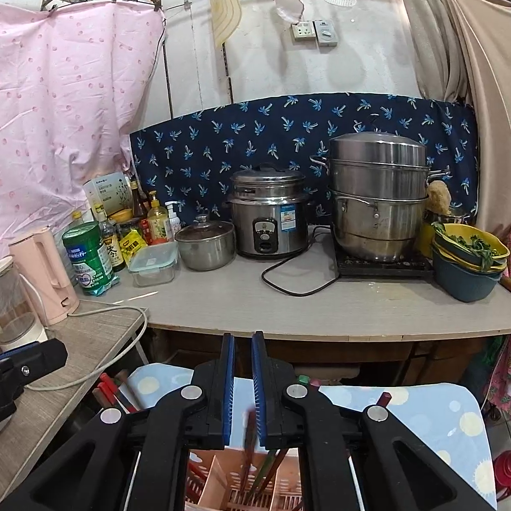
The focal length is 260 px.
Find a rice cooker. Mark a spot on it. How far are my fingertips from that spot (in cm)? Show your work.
Where the fingertips would meet: at (245, 349), depth ≈ 12.9 cm
Rice cooker: at (267, 200), depth ≈ 70.2 cm
Forward = object depth - fingertip depth = 70.2 - 12.9 = 57.3 cm
Right of the fingertips ≈ 6.8 cm
Down from the fingertips ≈ -25.0 cm
Straight-line distance = √(forward² + right² + down²) = √(57.3² + 6.8² + (-25.0)²) = 62.9 cm
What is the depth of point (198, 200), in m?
1.094
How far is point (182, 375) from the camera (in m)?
0.476
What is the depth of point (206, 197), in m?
1.076
